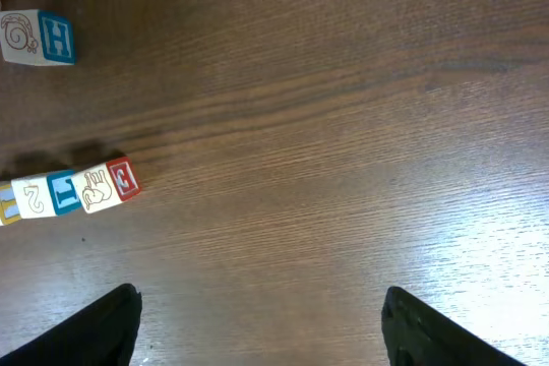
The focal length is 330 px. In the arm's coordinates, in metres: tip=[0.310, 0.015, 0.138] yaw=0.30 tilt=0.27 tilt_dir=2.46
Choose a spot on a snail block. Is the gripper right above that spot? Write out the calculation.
Snail block: at (35, 32)
Going straight down, the gripper lands at: (291, 188)
Offset right in the picture ≈ -0.165 m
Offset up in the picture ≈ 0.103 m
Picture right, in the arm's axes = (cos(yaw), sin(yaw)) = (cos(0.30), sin(0.30)) = (0.955, 0.296)
Picture up, in the arm's axes = (-sin(yaw), cos(yaw)) = (-0.296, 0.955)
Move = offset right × picture right + offset up × picture up = -0.165 × (0.955, 0.296) + 0.103 × (-0.296, 0.955) = (-0.188, 0.050) m
Target = tip + move = (0.310, 0.015) + (-0.188, 0.050) = (0.122, 0.065) m
Length of the move = √((-0.188)² + 0.050²) = 0.195 m
Lined up (within 0.02 m)? 0.195 ≥ 0.02, so no
